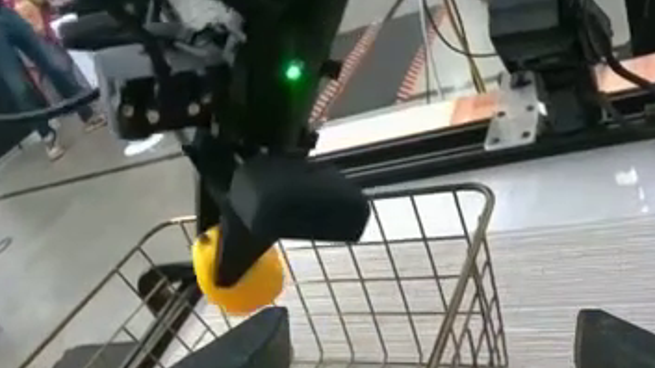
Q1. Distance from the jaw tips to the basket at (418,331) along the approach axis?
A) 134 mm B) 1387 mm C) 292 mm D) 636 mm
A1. C) 292 mm

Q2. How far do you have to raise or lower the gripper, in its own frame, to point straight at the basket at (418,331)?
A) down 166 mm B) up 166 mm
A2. A) down 166 mm

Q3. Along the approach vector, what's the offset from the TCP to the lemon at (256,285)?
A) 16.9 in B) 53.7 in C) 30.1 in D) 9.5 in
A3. D) 9.5 in

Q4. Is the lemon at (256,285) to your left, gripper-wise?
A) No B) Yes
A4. B) Yes

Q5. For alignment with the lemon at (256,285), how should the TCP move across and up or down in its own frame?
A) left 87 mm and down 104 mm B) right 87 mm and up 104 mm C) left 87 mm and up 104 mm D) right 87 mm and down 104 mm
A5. A) left 87 mm and down 104 mm

